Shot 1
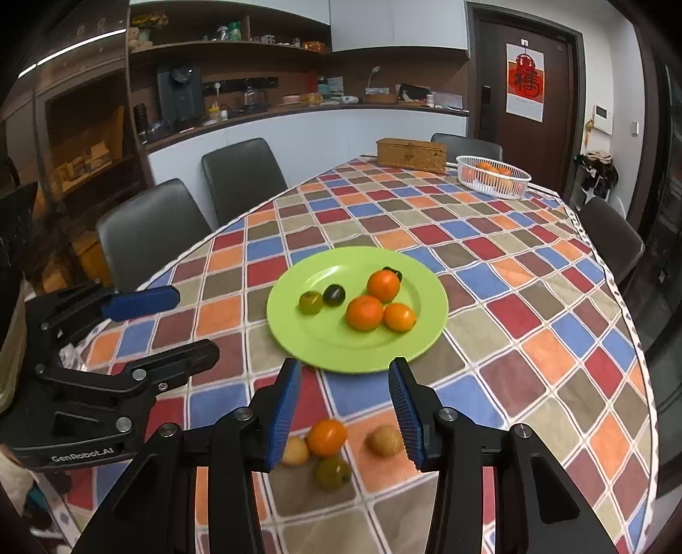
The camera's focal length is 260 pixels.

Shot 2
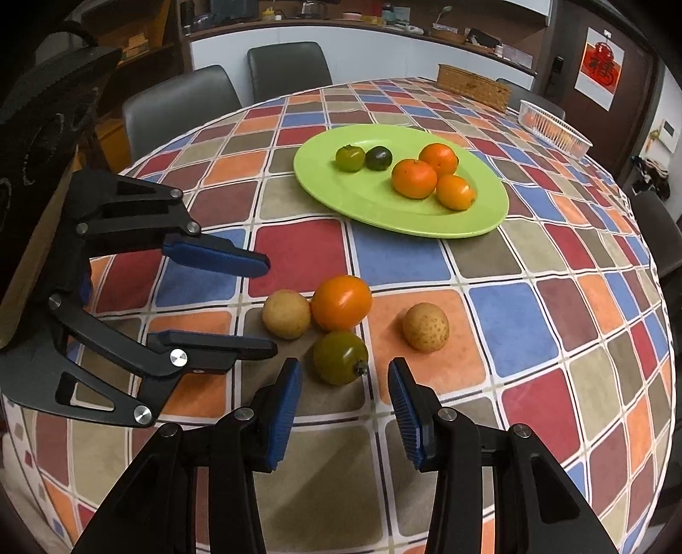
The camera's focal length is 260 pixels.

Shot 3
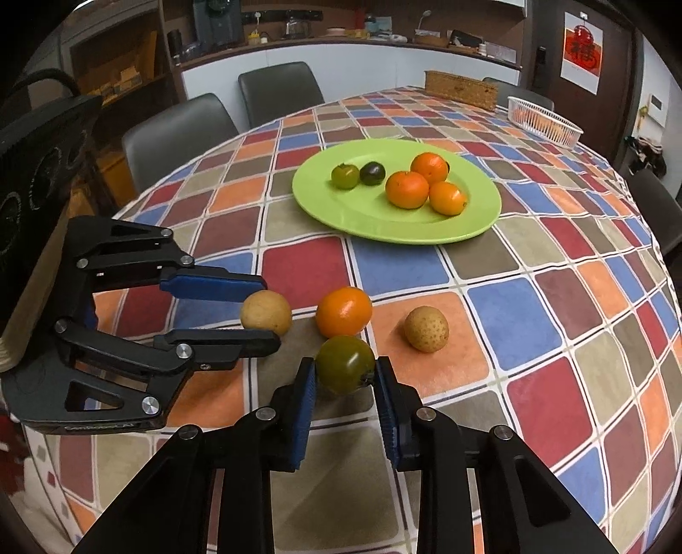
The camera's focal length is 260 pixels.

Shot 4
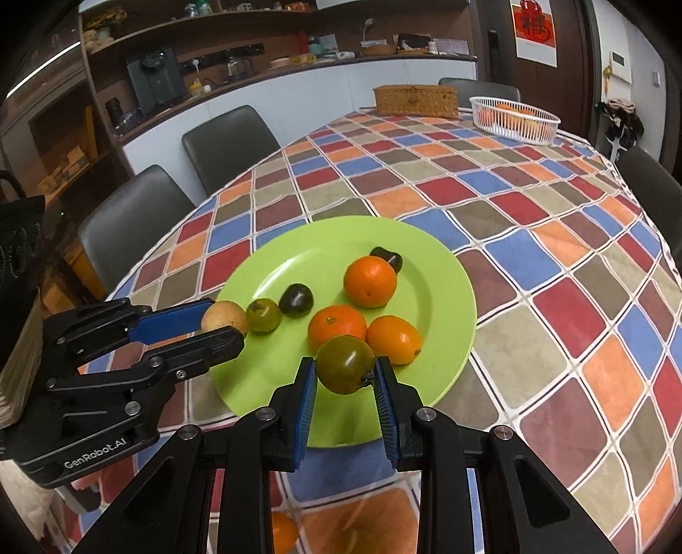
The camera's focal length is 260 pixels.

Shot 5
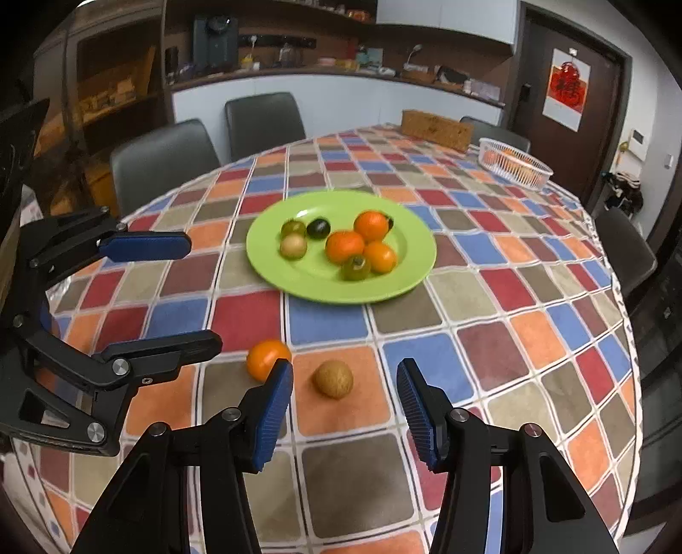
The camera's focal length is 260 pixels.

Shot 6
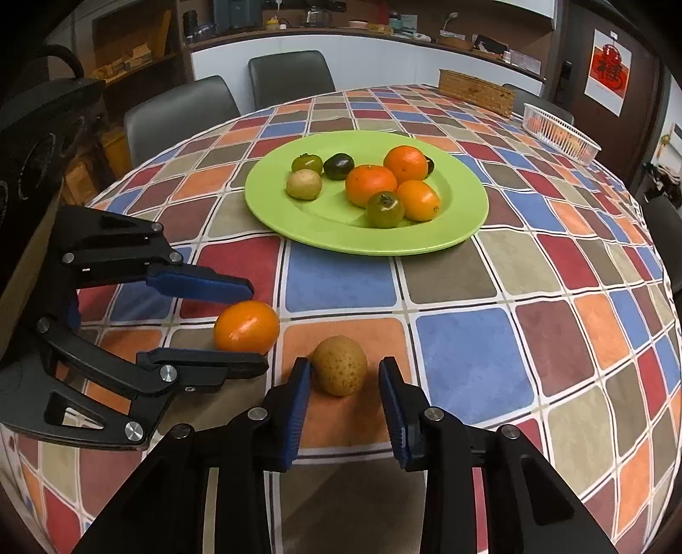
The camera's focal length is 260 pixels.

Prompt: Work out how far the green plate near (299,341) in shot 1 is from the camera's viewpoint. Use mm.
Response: Roughly 273 mm.

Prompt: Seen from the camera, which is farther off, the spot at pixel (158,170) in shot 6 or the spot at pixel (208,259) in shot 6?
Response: The more distant is the spot at pixel (158,170) in shot 6.

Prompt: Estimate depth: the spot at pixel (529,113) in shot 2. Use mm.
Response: The depth is 488 mm.

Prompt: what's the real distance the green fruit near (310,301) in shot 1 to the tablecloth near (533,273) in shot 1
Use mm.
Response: I'd say 373 mm.

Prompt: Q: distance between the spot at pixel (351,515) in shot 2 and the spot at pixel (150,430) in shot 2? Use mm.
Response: Best guess: 122 mm.

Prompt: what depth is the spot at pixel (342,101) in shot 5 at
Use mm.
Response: It's roughly 1303 mm from the lens.

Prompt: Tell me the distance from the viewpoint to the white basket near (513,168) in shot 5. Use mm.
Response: About 601 mm.

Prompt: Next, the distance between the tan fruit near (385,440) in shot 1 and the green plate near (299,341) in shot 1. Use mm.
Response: 137 mm or so.

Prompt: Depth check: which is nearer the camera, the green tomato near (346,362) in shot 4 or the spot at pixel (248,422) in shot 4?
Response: Going with the spot at pixel (248,422) in shot 4.

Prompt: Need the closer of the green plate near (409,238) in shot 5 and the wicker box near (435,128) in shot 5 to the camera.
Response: The green plate is in front.

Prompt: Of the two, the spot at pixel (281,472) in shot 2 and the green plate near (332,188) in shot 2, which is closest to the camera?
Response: It's the spot at pixel (281,472) in shot 2.

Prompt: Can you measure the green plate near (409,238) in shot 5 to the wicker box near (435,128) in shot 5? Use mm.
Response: 699 mm

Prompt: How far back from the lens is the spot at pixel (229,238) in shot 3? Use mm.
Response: The depth is 233 mm.

